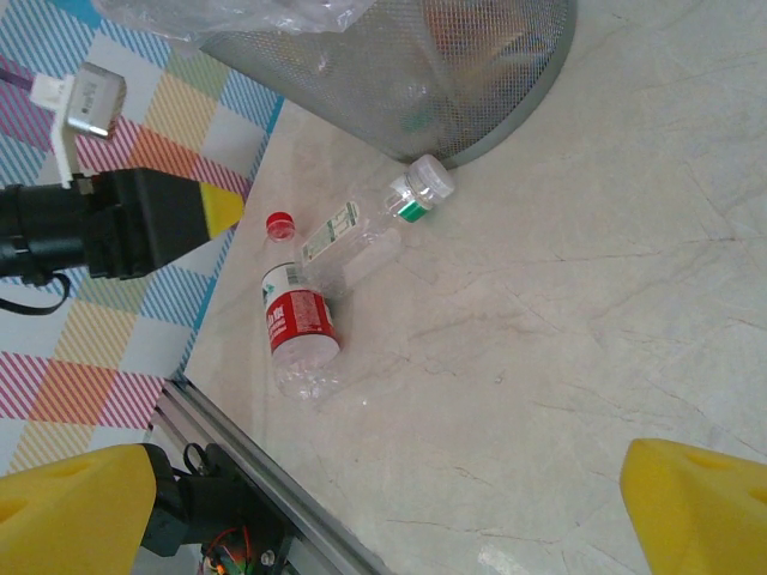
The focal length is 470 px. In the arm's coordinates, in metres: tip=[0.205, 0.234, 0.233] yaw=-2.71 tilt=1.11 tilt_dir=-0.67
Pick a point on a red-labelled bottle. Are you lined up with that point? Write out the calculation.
Red-labelled bottle: pixel (300, 330)
Where the gripper would land, going straight down: (682, 497)
Error right in the image ≈ -0.256 m
Error up in the image ≈ 0.148 m
Image right, in the arm's axes = (cos(yaw), sin(yaw)) = (cos(-2.71), sin(-2.71)) = (-0.908, -0.418)
Image up, in the arm's axes = (-sin(yaw), cos(yaw)) = (0.418, -0.908)
Move = error right * image right + error up * image up = -0.256 * (-0.908, -0.418) + 0.148 * (0.418, -0.908) = (0.294, -0.027) m
Target = tip + move = (0.205, 0.234) + (0.294, -0.027) = (0.499, 0.207) m
Distance to move = sqrt(0.294^2 + (-0.027)^2) = 0.295 m
Lined up (within 0.02 m)? 0.295 >= 0.02, so no
